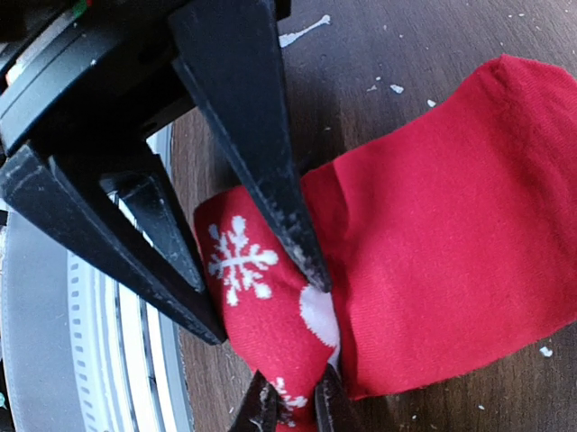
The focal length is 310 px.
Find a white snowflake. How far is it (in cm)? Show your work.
Position in the image: (227, 265)
Endpoints: (233, 218), (248, 288)
Span in the image = sqrt((248 - 233)^2 + (288 - 218)^2) = 72 px
Actual span ≈ 2.0 cm
Distance = focal length * actual span / span in the image = 310 * 2.0 / 72 = 8.6 cm
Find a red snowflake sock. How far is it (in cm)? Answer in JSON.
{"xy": [445, 220], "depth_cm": 8.0}
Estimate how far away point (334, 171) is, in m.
0.100
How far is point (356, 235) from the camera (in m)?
0.092
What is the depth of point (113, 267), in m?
0.065
